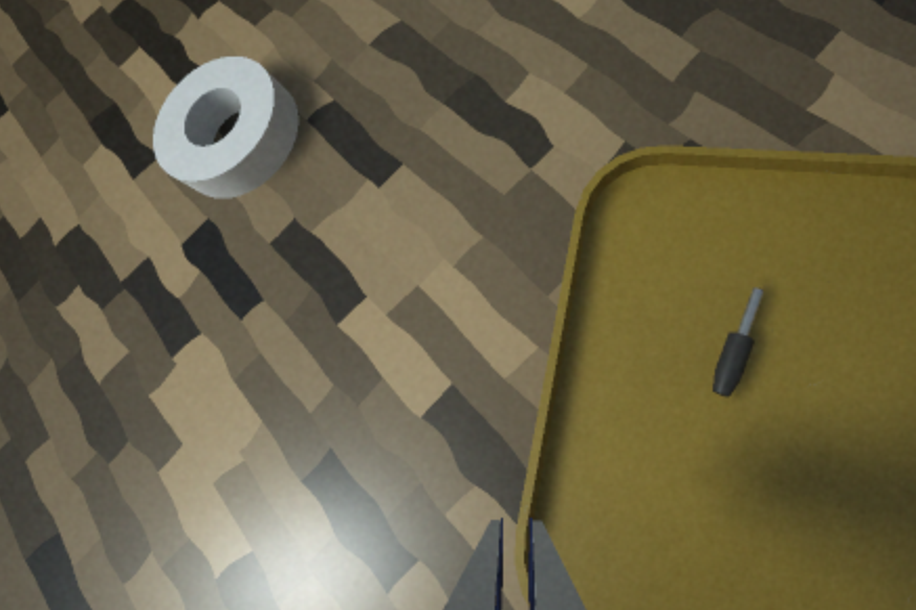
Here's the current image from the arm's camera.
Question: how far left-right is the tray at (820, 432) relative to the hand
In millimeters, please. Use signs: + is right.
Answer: +98

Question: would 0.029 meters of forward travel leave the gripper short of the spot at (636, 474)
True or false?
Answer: true

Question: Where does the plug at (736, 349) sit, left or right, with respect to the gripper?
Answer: right

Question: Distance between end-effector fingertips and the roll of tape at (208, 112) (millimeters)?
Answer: 267

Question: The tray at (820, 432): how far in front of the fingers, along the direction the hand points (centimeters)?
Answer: 6

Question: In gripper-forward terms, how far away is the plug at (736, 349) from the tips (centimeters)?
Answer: 7

